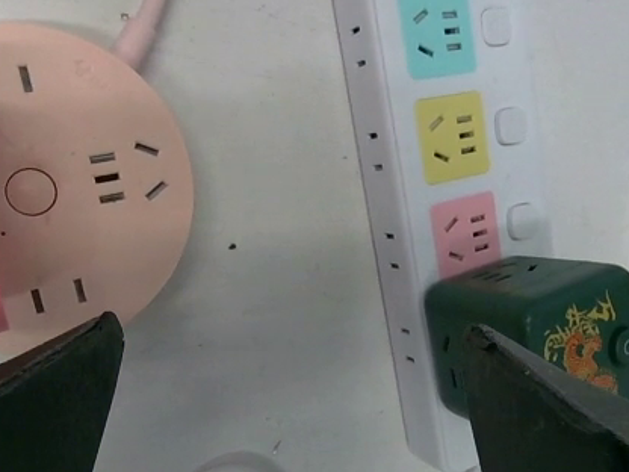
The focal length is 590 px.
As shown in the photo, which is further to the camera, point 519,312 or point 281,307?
point 281,307

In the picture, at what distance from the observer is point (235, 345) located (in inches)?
9.38

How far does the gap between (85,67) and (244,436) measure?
0.500 ft

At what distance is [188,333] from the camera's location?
0.230m

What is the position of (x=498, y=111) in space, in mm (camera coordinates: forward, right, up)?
(253, 78, 53)

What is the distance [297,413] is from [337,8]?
17.0 cm

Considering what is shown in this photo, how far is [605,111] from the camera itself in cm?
32.4

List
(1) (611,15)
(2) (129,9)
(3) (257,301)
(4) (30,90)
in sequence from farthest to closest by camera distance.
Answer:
(1) (611,15)
(3) (257,301)
(2) (129,9)
(4) (30,90)

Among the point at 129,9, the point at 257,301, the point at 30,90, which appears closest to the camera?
the point at 30,90

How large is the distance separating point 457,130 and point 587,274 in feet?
0.255

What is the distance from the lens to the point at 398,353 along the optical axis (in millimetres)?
263

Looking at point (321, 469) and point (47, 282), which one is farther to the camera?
point (321, 469)

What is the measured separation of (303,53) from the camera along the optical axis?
246 millimetres

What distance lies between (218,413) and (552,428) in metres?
0.169

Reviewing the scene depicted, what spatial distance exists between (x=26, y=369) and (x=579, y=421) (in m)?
0.093

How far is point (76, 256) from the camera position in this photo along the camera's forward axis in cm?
18.6

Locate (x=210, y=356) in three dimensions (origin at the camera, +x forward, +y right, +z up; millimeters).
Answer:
(234, -41, -48)

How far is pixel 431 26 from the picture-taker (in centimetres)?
23.7

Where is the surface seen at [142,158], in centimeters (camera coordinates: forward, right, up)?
(19.3, -5.6, 2.5)

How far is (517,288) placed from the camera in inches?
8.17

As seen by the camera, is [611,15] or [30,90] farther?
[611,15]

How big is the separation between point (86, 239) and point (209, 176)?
2.35 inches

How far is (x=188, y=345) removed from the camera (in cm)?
23.0
